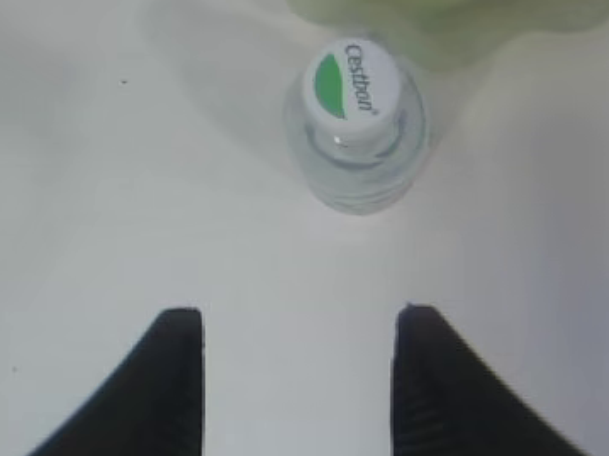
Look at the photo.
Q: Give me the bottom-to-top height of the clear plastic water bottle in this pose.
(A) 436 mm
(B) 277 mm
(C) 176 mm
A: (C)
